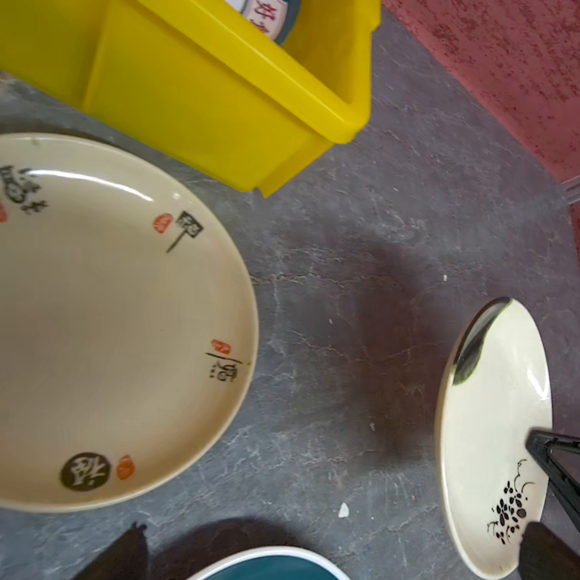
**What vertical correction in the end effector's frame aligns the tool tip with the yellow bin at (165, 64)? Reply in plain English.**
The up/down move of the end effector in its own frame that lines it up with the yellow bin at (165, 64) is 11.0 centimetres up.

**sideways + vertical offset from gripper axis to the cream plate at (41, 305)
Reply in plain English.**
You'd move 12.5 centimetres to the left and 2.3 centimetres up.

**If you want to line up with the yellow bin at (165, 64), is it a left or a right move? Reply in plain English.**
Left, no doubt.

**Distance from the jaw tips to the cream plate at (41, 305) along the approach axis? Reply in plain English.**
Roughly 9.1 centimetres ahead of the tips.

